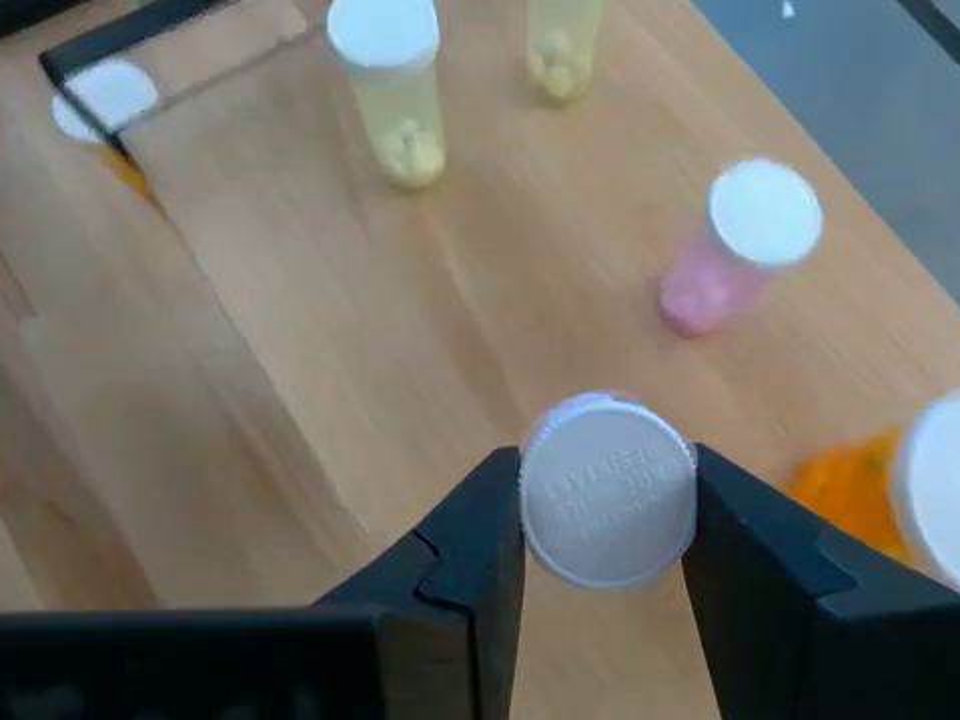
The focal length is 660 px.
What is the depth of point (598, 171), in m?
0.22
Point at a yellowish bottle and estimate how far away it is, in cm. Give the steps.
Position in the image: (572, 53)
Edges: (528, 52), (594, 52)
Size in pixels = 594 − 528 = 66 px
Physical size ≈ 2.1 cm
Depth = focal length × physical size / size in pixels = 660 × 2.1 / 66 = 21.0 cm
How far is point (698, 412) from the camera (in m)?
0.20
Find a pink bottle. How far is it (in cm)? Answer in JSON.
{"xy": [754, 239], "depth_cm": 14.6}
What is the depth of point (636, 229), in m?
0.21
